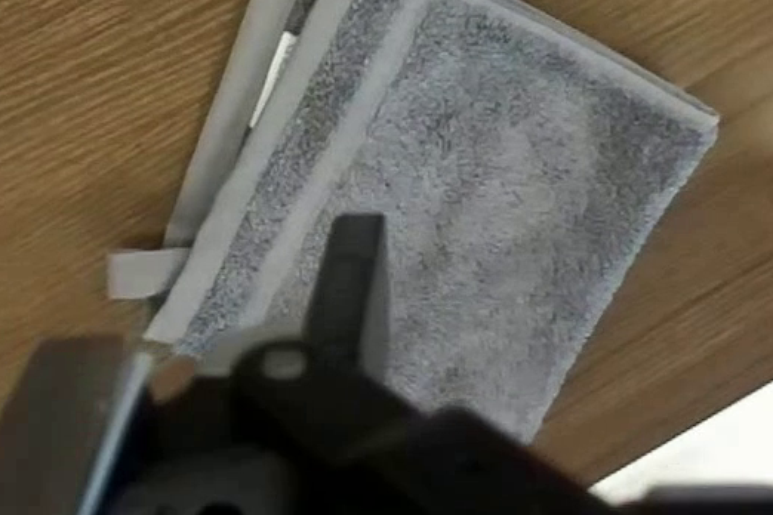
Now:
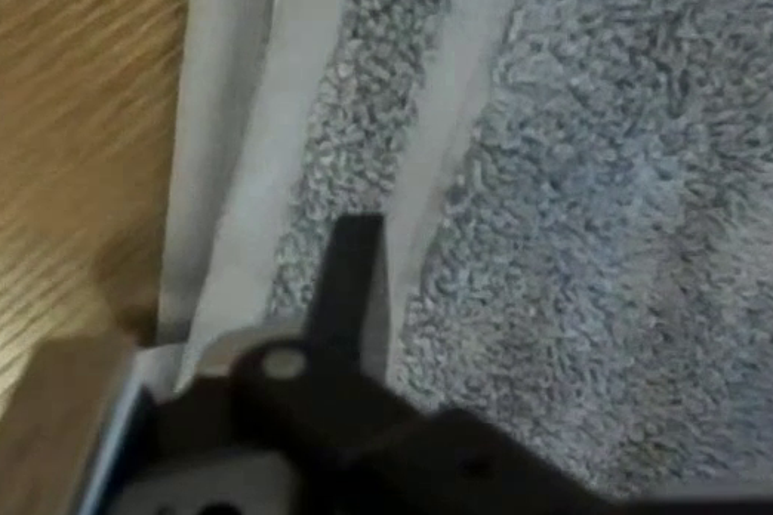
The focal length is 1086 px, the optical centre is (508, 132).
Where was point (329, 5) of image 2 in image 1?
[297, 91]
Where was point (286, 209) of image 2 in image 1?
[256, 184]
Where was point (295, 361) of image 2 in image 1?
on the gripper
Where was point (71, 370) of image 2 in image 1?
on the gripper
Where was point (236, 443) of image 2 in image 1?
on the gripper
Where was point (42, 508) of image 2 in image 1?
on the gripper
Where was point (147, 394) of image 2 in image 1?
on the gripper
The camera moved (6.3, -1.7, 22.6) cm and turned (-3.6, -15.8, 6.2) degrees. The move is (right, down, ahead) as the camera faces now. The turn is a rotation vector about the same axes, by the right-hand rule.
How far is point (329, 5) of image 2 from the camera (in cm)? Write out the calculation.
In image 1: (297, 91)
Lens distortion: small
Without the rotation = (297, 91) rotated by (3.6, 15.8, -6.2) degrees = (592, 30)
Disparity in x = 592 − 329 = 263 px
Pixels from centre = 592 − 508 = 84 px
Depth = (focal length × move right − pixels from centre × move ahead) ÷ disparity = (1086 × 6.3 − 84 × 22.6) ÷ 263 = (6841.8 − 1898.4) ÷ 263 = 4943.4 ÷ 263 = 18.8 cm
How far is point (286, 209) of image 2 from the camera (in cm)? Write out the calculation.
In image 1: (256, 184)
Lens distortion: small
Without the rotation = (256, 184) rotated by (3.6, 15.8, -6.2) degrees = (563, 125)
Disparity in x = 563 − 286 = 277 px
Pixels from centre = 563 − 508 = 55 px
Depth = (focal length × move right − pixels from centre × move ahead) ÷ disparity = (1086 × 6.3 − 55 × 22.6) ÷ 277 = (6841.8 − 1243) ÷ 277 = 5598.8 ÷ 277 = 20.2 cm
